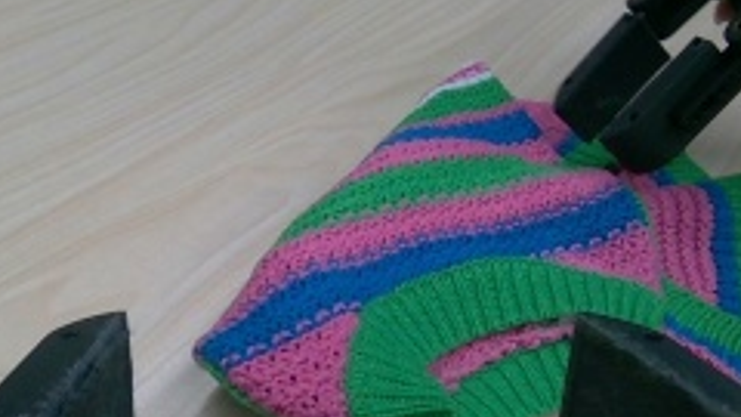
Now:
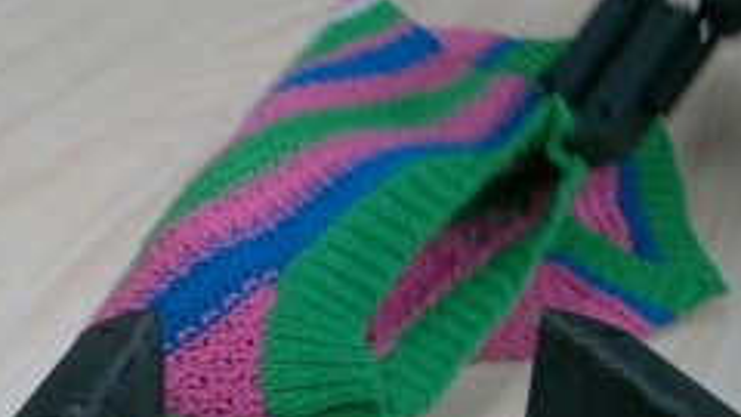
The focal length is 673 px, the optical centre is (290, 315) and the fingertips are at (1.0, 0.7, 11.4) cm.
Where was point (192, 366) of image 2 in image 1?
[284, 365]
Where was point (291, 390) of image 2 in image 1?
[372, 397]
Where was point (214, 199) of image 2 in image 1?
[316, 229]
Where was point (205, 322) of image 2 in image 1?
[298, 330]
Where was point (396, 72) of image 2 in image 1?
[498, 142]
